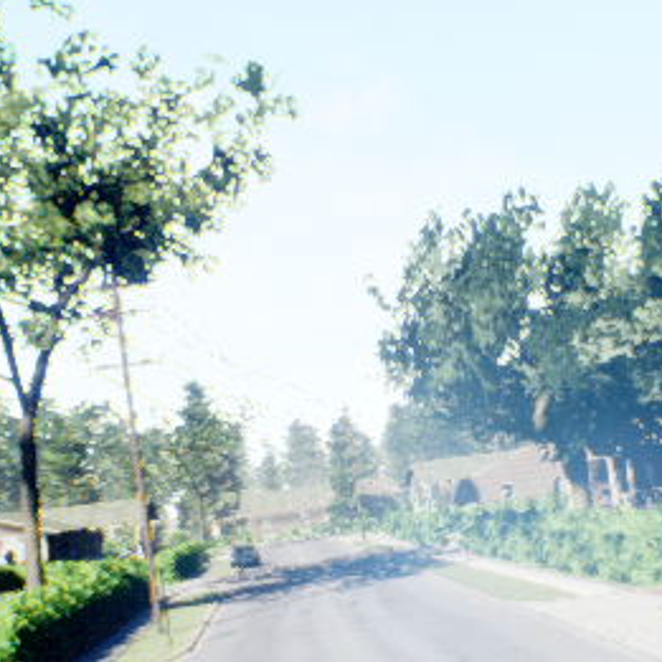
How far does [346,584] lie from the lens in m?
34.5

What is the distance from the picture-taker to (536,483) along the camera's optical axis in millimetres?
74849

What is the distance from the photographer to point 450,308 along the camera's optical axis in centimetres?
2843

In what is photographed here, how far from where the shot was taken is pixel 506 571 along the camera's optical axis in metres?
29.5

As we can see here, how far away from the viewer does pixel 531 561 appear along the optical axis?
3011 centimetres

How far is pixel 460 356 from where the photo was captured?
28.4m

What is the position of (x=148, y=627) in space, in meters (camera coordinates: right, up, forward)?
(-6.46, -10.70, 28.58)

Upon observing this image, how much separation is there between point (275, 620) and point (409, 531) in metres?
33.6

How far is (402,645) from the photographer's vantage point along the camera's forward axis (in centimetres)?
1806

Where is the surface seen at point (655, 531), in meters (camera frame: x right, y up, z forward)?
(9.12, -5.61, 21.25)

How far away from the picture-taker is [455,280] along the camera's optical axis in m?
31.7

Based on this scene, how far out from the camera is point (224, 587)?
42.4 m

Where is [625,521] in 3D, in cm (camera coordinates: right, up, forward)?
(843, -543, 2180)
